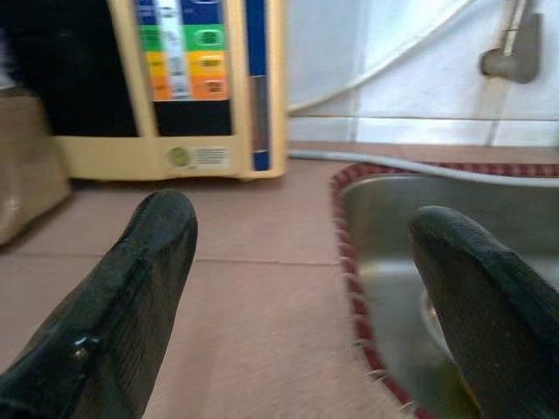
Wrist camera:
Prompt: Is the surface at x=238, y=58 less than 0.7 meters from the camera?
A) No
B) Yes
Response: B)

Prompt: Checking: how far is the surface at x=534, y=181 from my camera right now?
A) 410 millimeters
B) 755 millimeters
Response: A)

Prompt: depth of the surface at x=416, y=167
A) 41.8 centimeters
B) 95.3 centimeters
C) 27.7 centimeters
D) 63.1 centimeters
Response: A)

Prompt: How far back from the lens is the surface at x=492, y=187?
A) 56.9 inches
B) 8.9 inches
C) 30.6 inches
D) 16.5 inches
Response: D)

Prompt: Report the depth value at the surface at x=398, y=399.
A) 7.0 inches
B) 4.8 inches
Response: A)

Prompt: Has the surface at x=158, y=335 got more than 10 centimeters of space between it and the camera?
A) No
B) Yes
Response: A)

